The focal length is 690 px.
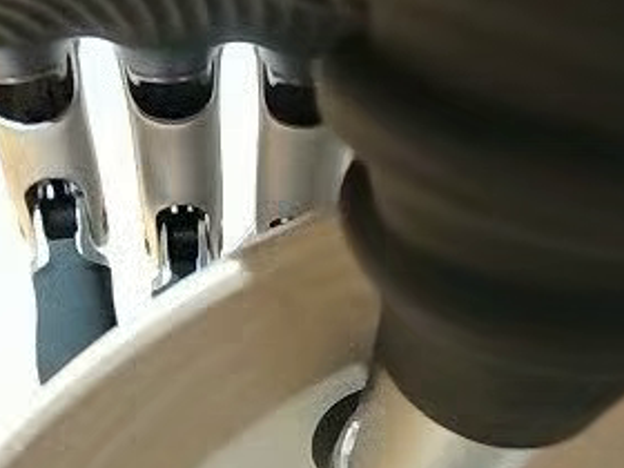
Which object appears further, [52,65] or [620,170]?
[52,65]

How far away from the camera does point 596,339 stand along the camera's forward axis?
0.218 ft

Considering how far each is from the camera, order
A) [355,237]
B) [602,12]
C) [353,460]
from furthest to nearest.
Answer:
1. [353,460]
2. [355,237]
3. [602,12]

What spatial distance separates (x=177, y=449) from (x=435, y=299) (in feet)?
0.178

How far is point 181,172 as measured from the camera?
144 mm

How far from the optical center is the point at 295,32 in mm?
92

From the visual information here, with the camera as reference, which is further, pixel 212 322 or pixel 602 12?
pixel 212 322

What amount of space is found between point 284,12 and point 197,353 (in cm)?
4.2

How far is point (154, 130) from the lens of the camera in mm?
140

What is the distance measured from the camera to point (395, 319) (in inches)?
3.11

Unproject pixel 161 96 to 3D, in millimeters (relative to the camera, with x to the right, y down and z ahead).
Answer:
(-28, -25, 136)

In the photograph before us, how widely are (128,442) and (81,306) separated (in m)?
0.038

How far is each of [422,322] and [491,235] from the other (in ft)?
0.042

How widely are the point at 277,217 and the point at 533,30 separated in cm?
7.9

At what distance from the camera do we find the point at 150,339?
8.5cm

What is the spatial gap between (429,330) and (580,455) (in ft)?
0.329

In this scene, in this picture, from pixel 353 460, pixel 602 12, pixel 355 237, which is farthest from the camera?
pixel 353 460

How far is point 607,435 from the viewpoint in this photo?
15.3 cm

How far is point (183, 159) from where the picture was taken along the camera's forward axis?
5.62 inches

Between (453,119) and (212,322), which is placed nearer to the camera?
(453,119)

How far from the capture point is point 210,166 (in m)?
0.147

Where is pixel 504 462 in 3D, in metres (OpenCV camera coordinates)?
(0.024, 0.028, 0.087)

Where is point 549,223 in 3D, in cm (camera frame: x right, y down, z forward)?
(1.9, 0.0, 6.1)
